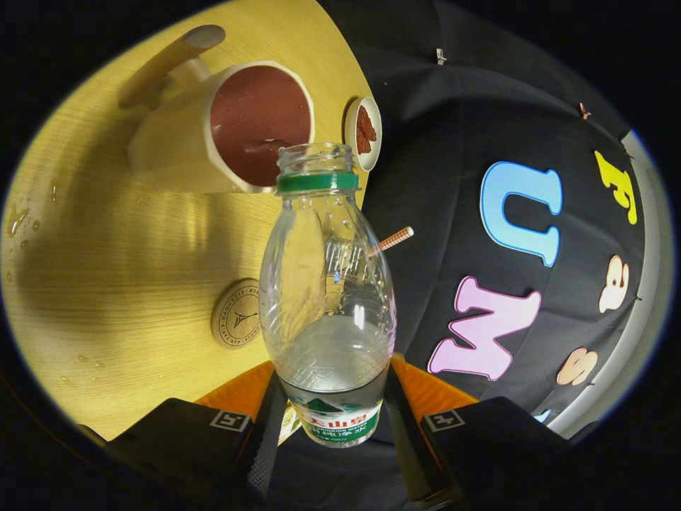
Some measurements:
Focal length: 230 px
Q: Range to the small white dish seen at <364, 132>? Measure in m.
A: 0.480 meters, roughly.
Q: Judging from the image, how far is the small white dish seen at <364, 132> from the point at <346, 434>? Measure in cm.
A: It comes to 60.1 centimeters.
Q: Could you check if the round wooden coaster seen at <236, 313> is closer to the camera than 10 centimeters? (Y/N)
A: N.
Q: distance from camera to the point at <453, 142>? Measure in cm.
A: It's roughly 58.6 centimeters from the lens.
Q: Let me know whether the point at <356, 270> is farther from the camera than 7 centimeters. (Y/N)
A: Y.
